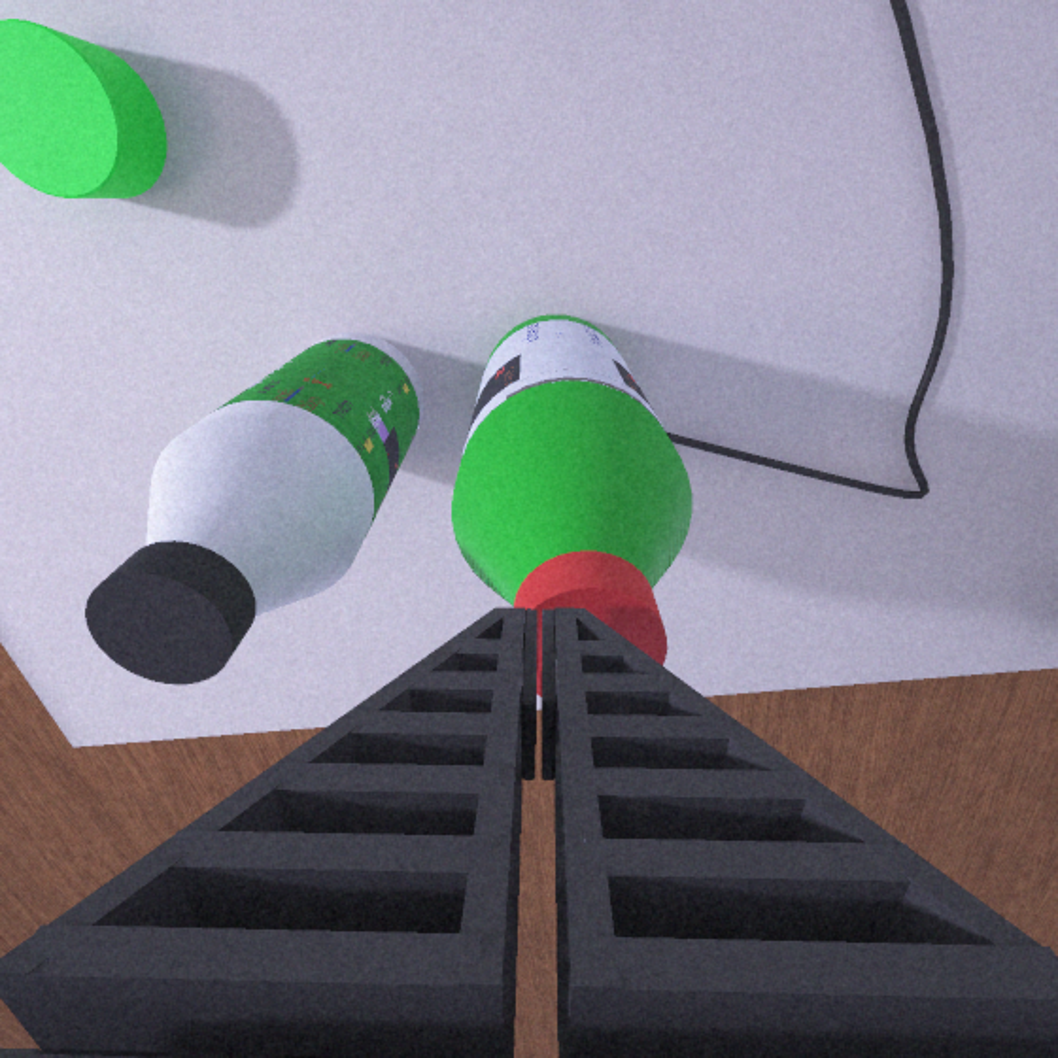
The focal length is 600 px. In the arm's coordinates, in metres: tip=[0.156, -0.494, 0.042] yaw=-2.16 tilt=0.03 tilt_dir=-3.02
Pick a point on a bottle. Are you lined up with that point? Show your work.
Bottle: at (571, 482)
Where the gripper would land: (538, 617)
Error right in the picture ≈ 0.007 m
Error up in the picture ≈ 0.012 m
Picture right, in the arm's axes = (cos(yaw), sin(yaw)) = (cos(-2.16), sin(-2.16)) = (-0.556, -0.831)
Picture up, in the arm's axes = (-sin(yaw), cos(yaw)) = (0.831, -0.556)
Move = error right * picture right + error up * picture up = 0.007 * (-0.556, -0.831) + 0.012 * (0.831, -0.556) = (0.006, -0.012) m
Target = tip + move = (0.156, -0.494) + (0.006, -0.012) = (0.162, -0.506) m
Length of the move = sqrt(0.006^2 + (-0.012)^2) = 0.013 m
Lined up (within 0.02 m)? 0.013 < 0.02, so yes
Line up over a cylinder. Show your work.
Cylinder: at (76, 116)
Where the gripper would land: (538, 617)
Error right in the picture ≈ -0.154 m
Error up in the picture ≈ 0.093 m
Picture right, in the arm's axes = (cos(yaw), sin(yaw)) = (cos(-2.16), sin(-2.16)) = (-0.556, -0.831)
Picture up, in the arm's axes = (-sin(yaw), cos(yaw)) = (0.831, -0.556)
Move = error right * picture right + error up * picture up = -0.154 * (-0.556, -0.831) + 0.093 * (0.831, -0.556) = (0.163, 0.076) m
Target = tip + move = (0.156, -0.494) + (0.163, 0.076) = (0.319, -0.418) m
Length of the move = sqrt(0.163^2 + 0.076^2) = 0.180 m
Lined up before moving (within 0.02 m)? 0.180 >= 0.02, so no
